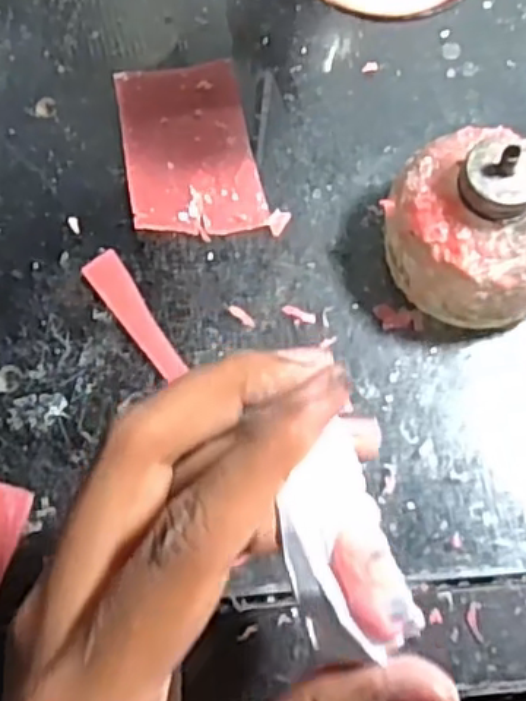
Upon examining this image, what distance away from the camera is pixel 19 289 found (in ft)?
1.154

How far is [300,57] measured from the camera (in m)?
0.384

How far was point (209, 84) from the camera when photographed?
375 mm

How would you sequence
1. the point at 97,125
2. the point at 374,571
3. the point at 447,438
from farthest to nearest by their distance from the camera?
the point at 97,125 > the point at 447,438 > the point at 374,571

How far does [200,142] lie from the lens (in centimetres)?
36.8

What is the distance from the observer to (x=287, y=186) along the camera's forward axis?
14.33 inches

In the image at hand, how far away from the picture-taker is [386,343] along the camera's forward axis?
1.121 ft

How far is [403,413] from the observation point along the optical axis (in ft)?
1.095

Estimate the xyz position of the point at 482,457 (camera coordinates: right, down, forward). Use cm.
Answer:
(8.4, 3.9, 32.7)

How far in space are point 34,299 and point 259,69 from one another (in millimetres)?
148

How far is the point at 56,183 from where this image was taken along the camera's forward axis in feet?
1.201

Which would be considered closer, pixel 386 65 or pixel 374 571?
pixel 374 571

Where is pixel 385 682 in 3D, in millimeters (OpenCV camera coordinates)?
(29, 75, 212)

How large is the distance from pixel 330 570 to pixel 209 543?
0.030 m

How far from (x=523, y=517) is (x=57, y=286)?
8.06 inches

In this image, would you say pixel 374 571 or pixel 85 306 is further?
pixel 85 306

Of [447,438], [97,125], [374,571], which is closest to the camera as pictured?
[374,571]

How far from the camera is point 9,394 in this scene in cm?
33.8

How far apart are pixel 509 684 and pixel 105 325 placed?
196mm

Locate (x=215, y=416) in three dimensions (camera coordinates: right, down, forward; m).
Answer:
(-0.012, 0.015, 0.218)

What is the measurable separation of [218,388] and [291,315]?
0.130 m

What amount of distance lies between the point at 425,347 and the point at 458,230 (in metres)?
0.059
